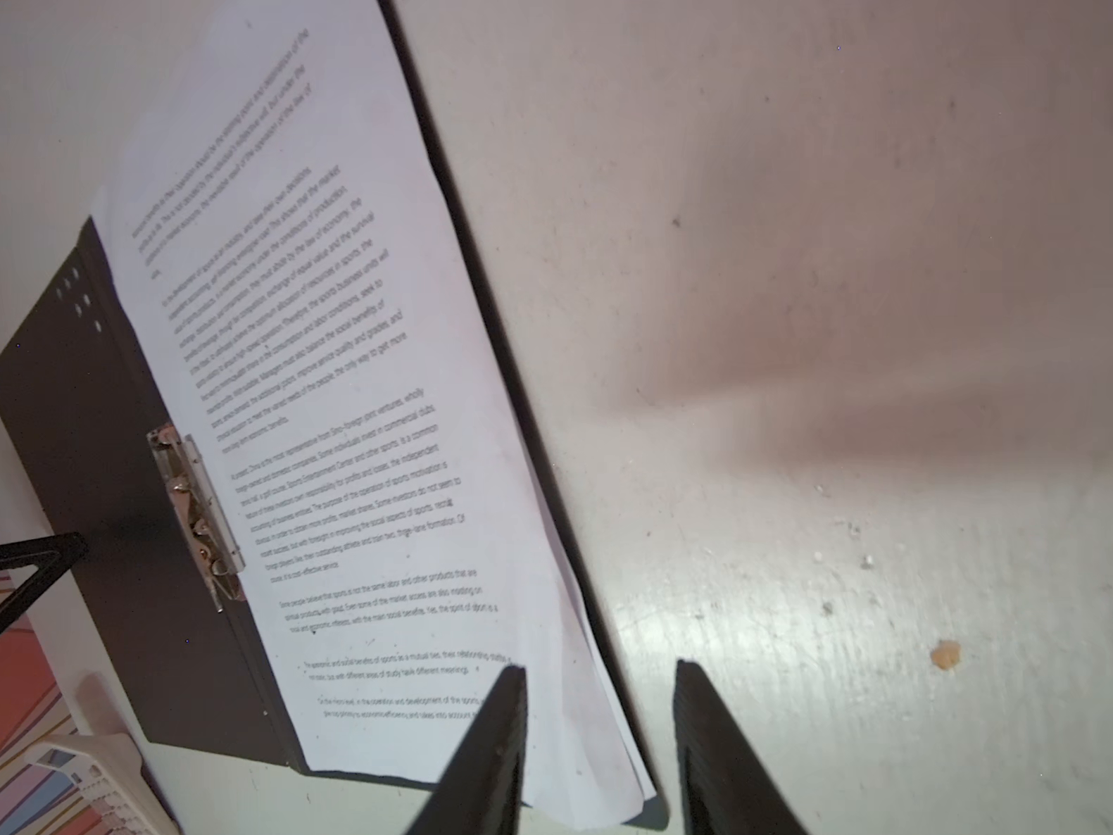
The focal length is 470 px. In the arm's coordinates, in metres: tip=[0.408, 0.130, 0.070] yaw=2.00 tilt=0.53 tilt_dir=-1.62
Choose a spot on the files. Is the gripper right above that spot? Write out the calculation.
Files: pixel (323, 365)
Spot straight below the gripper: (677, 558)
Gap right in the picture ≈ -0.150 m
Gap up in the picture ≈ 0.047 m
Picture right, in the arm's axes = (cos(yaw), sin(yaw)) = (cos(2.00), sin(2.00)) = (-0.416, 0.909)
Picture up, in the arm's axes = (-sin(yaw), cos(yaw)) = (-0.909, -0.416)
Move = gap right × picture right + gap up × picture up = -0.150 × (-0.416, 0.909) + 0.047 × (-0.909, -0.416) = (0.020, -0.156) m
Goal = tip + move = (0.408, 0.130) + (0.020, -0.156) = (0.428, -0.026) m
Length of the move = √(0.020² + (-0.156)²) = 0.157 m
Lined up (within 0.02 m)? 0.157 ≥ 0.02, so no
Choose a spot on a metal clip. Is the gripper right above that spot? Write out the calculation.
Metal clip: pixel (194, 510)
Spot straight below the gripper: (677, 558)
Gap right in the picture ≈ -0.280 m
Gap up in the picture ≈ -0.037 m, after correcting for the viewing angle (in raw pixels, the point is above the landing spot)
Picture right, in the arm's axes = (cos(yaw), sin(yaw)) = (cos(2.00), sin(2.00)) = (-0.416, 0.909)
Picture up, in the arm's axes = (-sin(yaw), cos(yaw)) = (-0.909, -0.416)
Move = gap right × picture right + gap up × picture up = -0.280 × (-0.416, 0.909) + (-0.037) × (-0.909, -0.416) = (0.150, -0.239) m
Goal = tip + move = (0.408, 0.130) + (0.150, -0.239) = (0.558, -0.109) m
Length of the move = √(0.150² + (-0.239)²) = 0.282 m
Lined up (within 0.02 m)? 0.282 ≥ 0.02, so no
